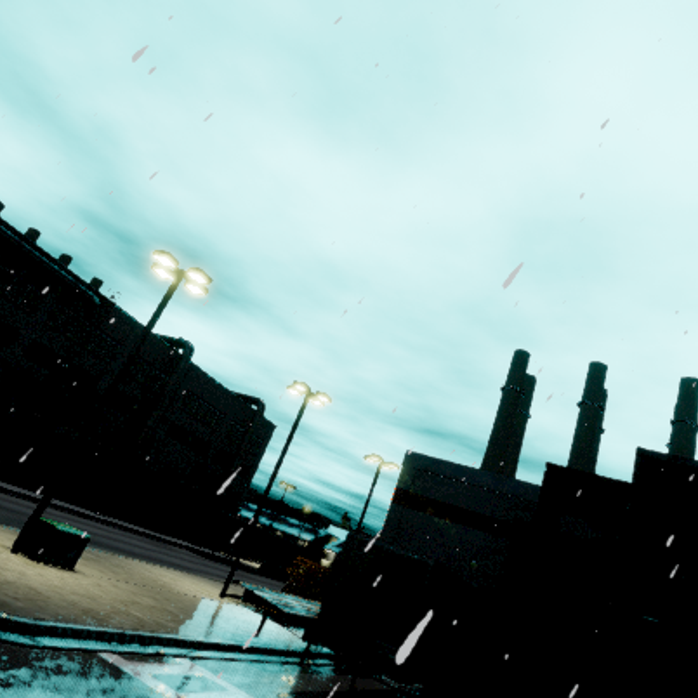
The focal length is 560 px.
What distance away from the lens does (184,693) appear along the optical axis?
11475mm

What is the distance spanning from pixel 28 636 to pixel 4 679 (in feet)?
7.51

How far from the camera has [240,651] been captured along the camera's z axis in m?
16.8

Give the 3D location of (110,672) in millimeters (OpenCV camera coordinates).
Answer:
(-4299, 5857, 10988)

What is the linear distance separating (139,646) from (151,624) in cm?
175

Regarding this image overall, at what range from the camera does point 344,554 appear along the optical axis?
15825 mm

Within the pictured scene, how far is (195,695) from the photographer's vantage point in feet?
38.1

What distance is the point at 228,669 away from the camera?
14810mm

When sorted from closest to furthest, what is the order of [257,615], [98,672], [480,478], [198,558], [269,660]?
[98,672]
[269,660]
[257,615]
[480,478]
[198,558]

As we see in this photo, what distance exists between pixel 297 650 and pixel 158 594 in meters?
5.06

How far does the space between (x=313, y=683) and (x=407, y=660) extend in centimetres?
447

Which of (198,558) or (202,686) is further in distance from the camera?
(198,558)

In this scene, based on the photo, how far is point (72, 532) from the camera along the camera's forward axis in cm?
1776

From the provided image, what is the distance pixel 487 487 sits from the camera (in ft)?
112

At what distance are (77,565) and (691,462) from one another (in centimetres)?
1864

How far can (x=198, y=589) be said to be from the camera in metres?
25.5

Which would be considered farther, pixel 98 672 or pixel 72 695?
pixel 98 672

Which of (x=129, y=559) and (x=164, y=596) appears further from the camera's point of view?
(x=129, y=559)

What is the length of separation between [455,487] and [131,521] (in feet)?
106

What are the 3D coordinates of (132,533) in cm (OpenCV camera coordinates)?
(-1664, 1421, 4593)

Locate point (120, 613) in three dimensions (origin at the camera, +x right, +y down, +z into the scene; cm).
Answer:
(-556, 647, 1473)

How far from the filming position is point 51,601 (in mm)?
13213

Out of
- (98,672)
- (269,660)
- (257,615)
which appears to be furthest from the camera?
(257,615)
